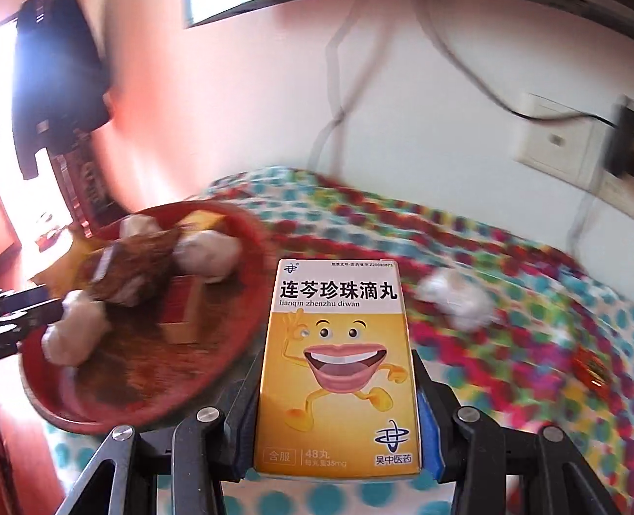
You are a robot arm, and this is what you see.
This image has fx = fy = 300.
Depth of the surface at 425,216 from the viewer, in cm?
38.4
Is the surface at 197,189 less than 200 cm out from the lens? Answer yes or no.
Yes.
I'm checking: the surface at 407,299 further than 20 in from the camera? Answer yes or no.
No.
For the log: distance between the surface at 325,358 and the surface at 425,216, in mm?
332
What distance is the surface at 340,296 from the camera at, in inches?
4.5
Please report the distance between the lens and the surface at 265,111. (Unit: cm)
50.8
